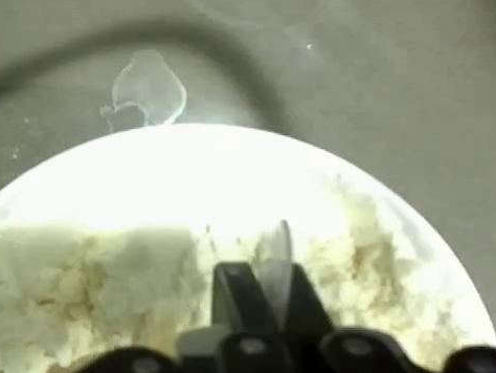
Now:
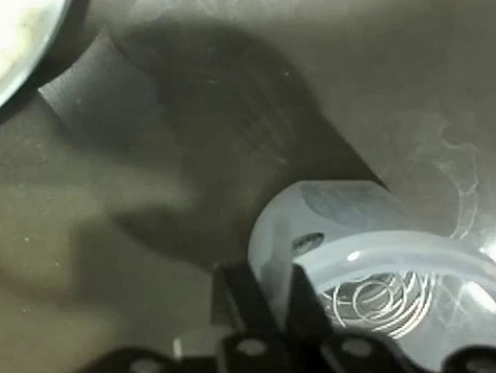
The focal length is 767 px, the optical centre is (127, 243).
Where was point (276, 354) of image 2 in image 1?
on the gripper
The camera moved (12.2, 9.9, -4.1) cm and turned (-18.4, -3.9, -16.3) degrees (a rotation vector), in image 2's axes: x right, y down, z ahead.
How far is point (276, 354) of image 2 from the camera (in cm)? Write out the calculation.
Same point in image 1: it moves with the camera, so can't triangulate
Depth ≈ 12.5 cm
